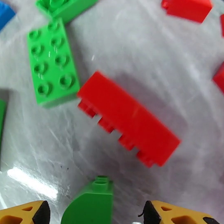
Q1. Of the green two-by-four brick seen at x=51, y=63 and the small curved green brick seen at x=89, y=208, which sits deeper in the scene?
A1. the green two-by-four brick

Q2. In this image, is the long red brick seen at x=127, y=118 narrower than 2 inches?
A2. yes

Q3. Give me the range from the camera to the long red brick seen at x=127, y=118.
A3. about 9.2 centimeters

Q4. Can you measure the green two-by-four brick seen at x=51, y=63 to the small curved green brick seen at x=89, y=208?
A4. about 9.7 centimeters

